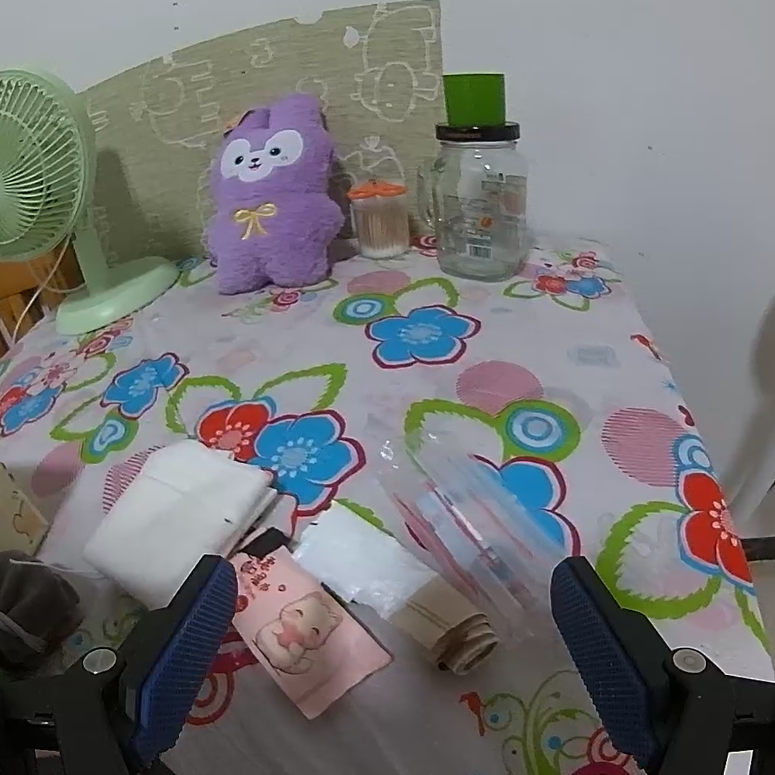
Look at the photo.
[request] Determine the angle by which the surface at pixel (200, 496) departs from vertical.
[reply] 85°.
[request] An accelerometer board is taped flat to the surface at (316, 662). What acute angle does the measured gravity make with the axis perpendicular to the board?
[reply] 8°.
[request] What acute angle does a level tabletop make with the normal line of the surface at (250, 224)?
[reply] 29°.
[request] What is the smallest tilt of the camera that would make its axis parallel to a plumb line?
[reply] 54°.
